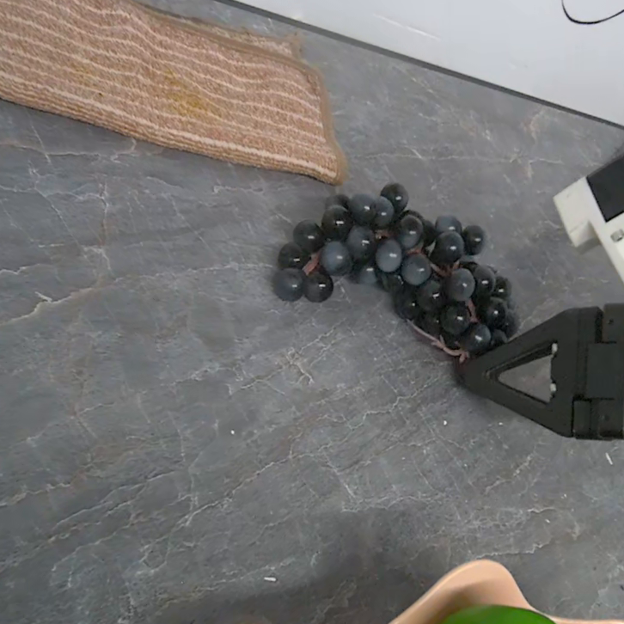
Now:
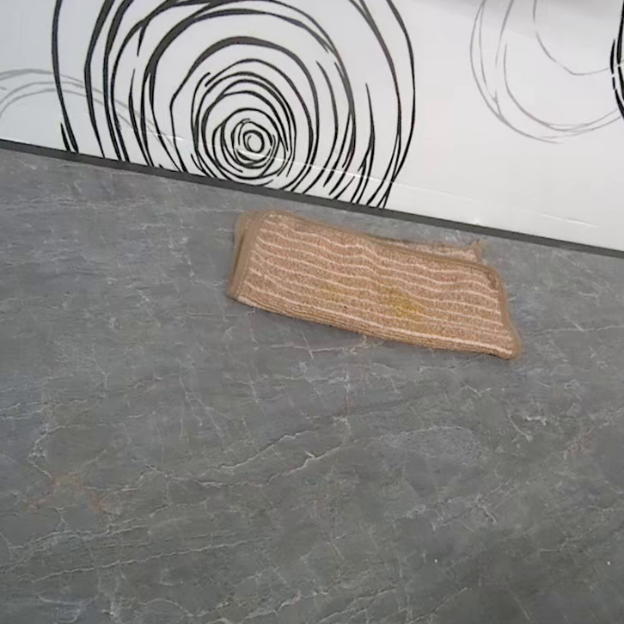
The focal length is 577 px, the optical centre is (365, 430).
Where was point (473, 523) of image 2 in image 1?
[282, 383]
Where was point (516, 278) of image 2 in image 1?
[345, 88]
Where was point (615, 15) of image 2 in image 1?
out of view
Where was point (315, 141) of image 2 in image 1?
out of view
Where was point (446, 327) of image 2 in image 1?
[249, 135]
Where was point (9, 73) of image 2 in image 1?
out of view
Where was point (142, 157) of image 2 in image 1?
out of view
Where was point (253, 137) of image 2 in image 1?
out of view
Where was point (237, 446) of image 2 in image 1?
out of view
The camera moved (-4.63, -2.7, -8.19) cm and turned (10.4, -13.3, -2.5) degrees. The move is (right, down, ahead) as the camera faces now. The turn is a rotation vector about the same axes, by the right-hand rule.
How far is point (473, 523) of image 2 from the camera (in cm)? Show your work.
Same point in image 1: (282, 383)
Lens distortion: small
With the camera's turn undone = (282, 383) rotated by (-10.4, 13.3, 2.5) degrees = (417, 488)
Parallax in x = 417 - 473 = -56 px
Pixels from centre = 417 - 365 = 52 px
Depth = (focal length · move right - pixels from centre · move ahead) / parallax = (577 · (-4.63) - 52 · (-8.19)) / (-56) = (-2671.51 - (-425.88)) / (-56) = -2245.63 / (-56) = 40.1 cm
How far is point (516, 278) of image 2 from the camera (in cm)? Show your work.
Same point in image 1: (345, 88)
Lens distortion: small, but non-square pixels can throw off triangulation
Depth by eye ≈ 58.0 cm
